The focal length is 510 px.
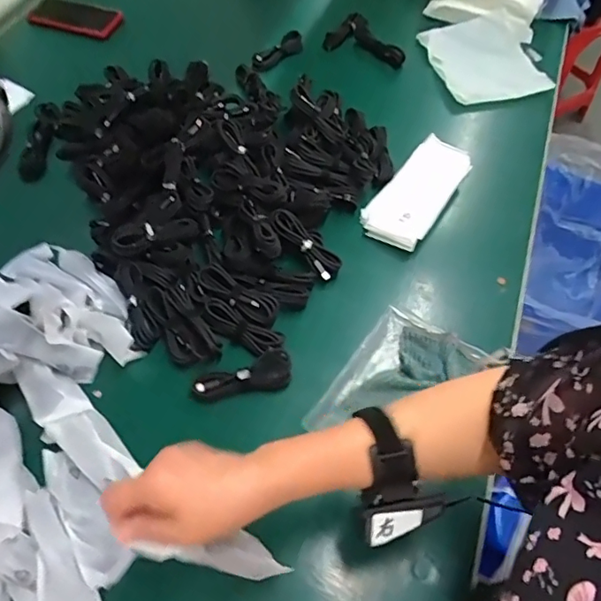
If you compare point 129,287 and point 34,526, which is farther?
point 129,287

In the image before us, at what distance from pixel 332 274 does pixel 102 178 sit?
351 mm

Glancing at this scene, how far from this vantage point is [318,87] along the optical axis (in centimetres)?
99.8

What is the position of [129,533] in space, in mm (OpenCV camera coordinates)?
(-124, 169, 370)

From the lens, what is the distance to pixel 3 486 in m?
0.476

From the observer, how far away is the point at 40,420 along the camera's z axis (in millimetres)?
532

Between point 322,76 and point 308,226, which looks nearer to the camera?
point 308,226

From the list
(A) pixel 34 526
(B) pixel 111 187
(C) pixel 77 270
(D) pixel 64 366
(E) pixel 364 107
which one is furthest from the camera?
(E) pixel 364 107

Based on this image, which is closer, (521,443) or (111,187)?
(521,443)

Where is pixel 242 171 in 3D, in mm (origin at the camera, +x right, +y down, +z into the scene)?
(-79, -174, 692)

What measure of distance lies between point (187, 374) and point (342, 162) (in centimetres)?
39.2

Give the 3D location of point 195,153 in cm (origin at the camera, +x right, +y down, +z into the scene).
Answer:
(-14.6, -20.6, 71.3)

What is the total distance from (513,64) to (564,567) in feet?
3.022

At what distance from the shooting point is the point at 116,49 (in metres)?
0.932

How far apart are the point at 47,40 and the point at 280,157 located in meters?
0.564

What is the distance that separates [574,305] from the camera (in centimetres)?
150.0

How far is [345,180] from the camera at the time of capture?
730 mm

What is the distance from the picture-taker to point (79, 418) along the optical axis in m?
0.538

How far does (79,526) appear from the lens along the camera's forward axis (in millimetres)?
492

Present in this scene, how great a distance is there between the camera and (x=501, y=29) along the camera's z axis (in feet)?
3.034

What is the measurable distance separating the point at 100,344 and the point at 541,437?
18.56 inches

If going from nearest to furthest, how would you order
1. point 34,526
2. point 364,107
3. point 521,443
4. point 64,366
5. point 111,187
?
point 521,443 < point 34,526 < point 64,366 < point 111,187 < point 364,107

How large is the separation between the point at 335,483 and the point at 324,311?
298 millimetres
